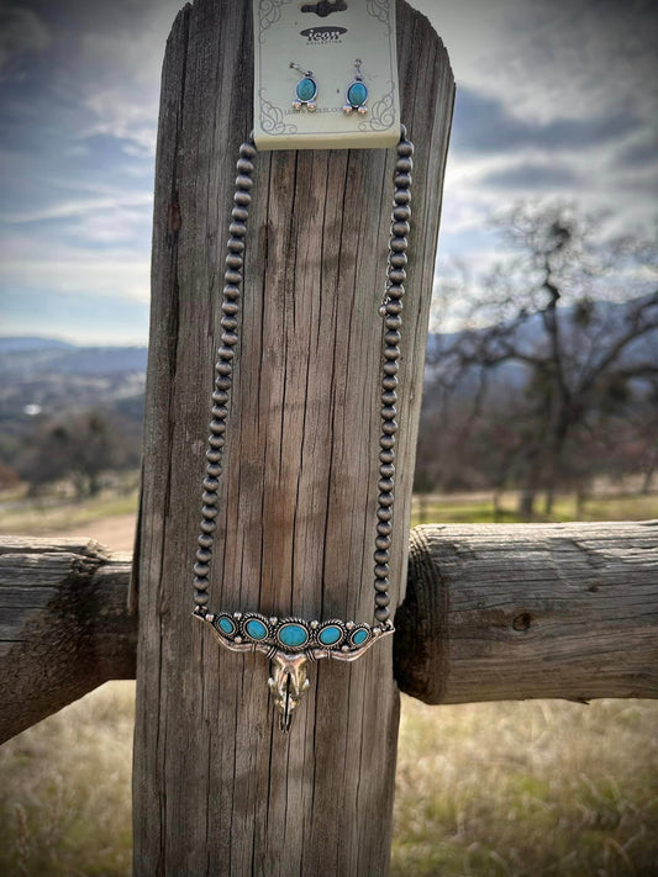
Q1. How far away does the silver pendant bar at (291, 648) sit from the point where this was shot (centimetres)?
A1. 39.6 cm

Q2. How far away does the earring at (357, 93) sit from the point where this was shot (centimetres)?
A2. 36.8 cm

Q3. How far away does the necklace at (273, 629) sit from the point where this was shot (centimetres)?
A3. 39.4 cm

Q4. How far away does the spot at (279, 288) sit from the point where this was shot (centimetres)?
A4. 39.1 cm

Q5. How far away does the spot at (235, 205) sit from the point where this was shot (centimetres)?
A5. 38.3 cm

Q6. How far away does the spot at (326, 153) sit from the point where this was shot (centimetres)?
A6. 38.3 cm

